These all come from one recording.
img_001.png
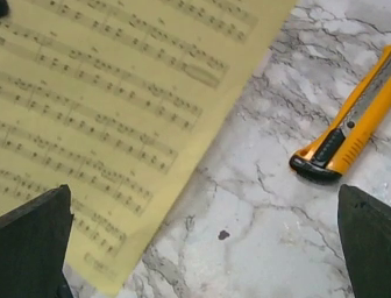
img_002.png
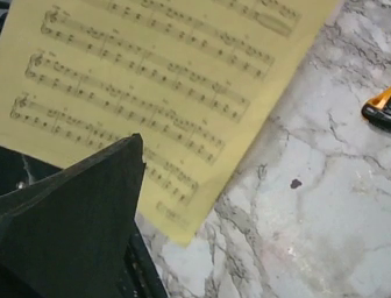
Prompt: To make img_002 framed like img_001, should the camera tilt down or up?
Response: up

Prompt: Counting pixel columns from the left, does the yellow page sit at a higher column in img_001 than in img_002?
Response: no

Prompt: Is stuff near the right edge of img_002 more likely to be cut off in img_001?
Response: no

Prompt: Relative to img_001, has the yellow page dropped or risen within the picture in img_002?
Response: risen

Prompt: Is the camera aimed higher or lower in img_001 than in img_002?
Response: higher

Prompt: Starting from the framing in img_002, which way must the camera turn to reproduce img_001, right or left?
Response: right

